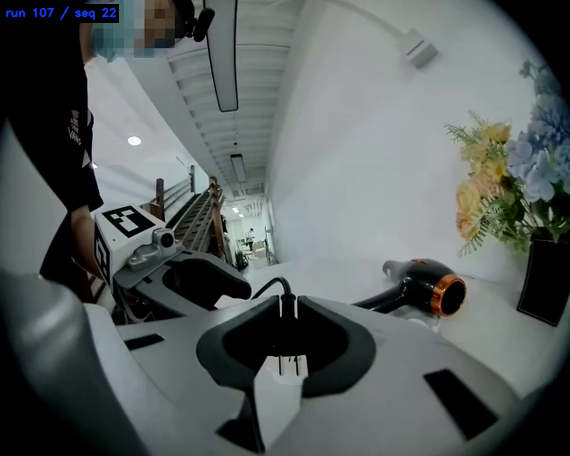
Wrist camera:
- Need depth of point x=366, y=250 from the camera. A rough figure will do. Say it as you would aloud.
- Fifty-two centimetres.
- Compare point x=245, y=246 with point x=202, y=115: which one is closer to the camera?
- Point x=202, y=115.
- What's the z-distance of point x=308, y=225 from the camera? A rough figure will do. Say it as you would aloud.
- One hundred nineteen centimetres.
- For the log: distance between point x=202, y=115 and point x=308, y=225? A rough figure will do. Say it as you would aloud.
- Two hundred four centimetres.
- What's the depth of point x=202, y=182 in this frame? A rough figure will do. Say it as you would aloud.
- Four hundred thirty-six centimetres.
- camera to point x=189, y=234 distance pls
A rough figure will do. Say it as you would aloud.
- One hundred fifty centimetres.
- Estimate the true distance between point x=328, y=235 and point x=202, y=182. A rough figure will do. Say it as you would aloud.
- Five hundred twelve centimetres.
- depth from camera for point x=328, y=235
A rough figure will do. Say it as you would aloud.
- Eighty-four centimetres.
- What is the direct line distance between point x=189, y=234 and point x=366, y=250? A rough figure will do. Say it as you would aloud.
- One hundred eighty-five centimetres.
